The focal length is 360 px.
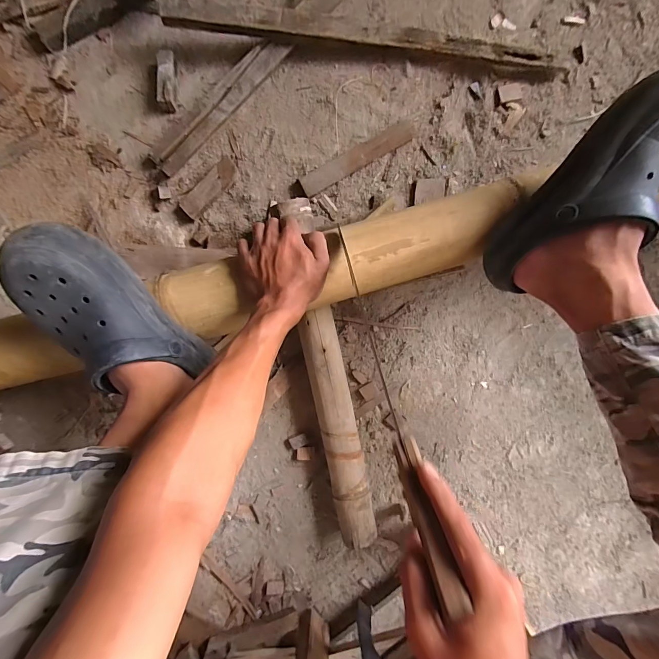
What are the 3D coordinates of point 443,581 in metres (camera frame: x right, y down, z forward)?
(0.073, 0.162, 0.226)

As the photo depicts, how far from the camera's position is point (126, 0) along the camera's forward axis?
54.9 cm

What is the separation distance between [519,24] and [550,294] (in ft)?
1.664

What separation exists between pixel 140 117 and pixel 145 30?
0.453ft

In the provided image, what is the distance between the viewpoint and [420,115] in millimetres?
613

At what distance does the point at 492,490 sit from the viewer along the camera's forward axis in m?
0.649

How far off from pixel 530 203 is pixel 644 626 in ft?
1.422

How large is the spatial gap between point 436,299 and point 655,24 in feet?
1.919

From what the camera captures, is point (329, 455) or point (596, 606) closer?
point (329, 455)

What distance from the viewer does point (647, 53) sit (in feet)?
2.062

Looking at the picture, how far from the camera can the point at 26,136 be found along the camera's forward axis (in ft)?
1.860

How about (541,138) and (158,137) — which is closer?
(158,137)

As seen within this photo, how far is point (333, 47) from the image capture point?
577 mm

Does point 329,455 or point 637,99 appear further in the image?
point 329,455

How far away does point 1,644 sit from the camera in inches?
7.76

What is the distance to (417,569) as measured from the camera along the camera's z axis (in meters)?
0.239

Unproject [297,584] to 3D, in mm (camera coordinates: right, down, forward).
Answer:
(-59, 465, 635)

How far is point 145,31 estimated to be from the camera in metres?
0.579

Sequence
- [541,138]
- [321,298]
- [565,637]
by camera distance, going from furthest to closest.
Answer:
[541,138]
[321,298]
[565,637]

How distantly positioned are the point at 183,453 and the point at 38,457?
0.153 meters

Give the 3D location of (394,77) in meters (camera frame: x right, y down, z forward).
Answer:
(0.103, -0.402, 0.591)

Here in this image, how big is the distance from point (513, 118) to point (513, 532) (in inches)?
28.80

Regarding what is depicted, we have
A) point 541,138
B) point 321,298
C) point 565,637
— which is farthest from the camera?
point 541,138
